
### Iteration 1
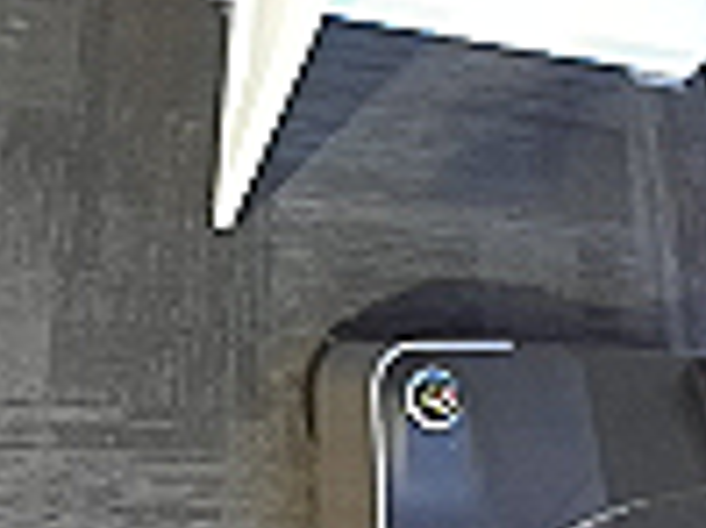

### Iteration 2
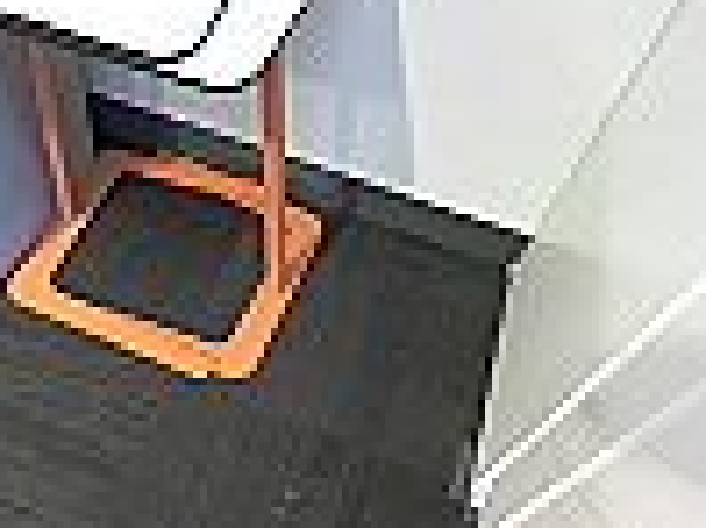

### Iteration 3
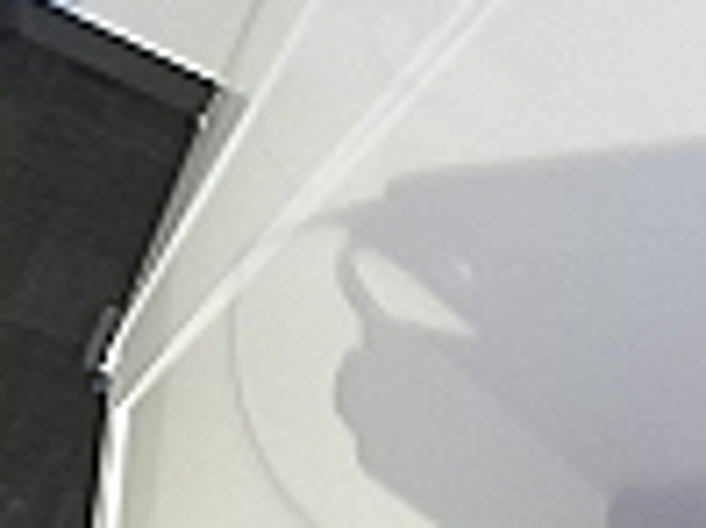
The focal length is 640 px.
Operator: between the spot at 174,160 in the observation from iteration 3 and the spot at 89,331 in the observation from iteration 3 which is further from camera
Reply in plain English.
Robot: Farther: the spot at 174,160 in the observation from iteration 3
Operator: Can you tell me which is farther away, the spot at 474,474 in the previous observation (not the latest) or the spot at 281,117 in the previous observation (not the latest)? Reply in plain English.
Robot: Looks like the spot at 474,474 in the previous observation (not the latest).
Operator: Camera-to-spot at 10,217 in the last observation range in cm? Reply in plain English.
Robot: It's about 93.5 cm away.
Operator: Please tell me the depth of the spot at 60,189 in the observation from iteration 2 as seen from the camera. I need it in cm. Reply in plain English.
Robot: Roughly 110.6 cm.
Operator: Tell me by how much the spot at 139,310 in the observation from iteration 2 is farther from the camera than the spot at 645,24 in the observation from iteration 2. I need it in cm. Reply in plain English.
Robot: Estimated 18.4 cm.
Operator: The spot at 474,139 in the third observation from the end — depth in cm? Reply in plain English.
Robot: Depth: 101.1 cm.
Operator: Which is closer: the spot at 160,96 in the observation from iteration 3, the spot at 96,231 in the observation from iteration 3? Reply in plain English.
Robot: The closer one is the spot at 96,231 in the observation from iteration 3.
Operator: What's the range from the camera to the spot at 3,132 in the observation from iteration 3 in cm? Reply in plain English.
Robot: 98.2 cm.
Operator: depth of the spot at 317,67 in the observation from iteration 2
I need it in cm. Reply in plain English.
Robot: It's 114.5 cm away.
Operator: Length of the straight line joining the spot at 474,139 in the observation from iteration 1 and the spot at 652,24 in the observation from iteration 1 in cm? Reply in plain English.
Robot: Roughly 34.4 cm in a straight line.
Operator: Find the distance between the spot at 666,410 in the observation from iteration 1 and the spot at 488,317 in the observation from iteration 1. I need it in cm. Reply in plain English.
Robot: Roughly 27.7 cm.
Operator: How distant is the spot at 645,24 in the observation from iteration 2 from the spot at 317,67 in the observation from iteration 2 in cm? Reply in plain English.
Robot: It's about 50.7 cm.
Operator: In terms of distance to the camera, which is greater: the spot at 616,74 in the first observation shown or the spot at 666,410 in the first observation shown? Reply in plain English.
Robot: I'd go with the spot at 616,74 in the first observation shown.
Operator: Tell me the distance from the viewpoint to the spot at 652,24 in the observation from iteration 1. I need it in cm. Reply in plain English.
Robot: The camera is 107.4 cm from the spot at 652,24 in the observation from iteration 1.
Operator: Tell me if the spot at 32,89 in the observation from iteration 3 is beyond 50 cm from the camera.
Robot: yes
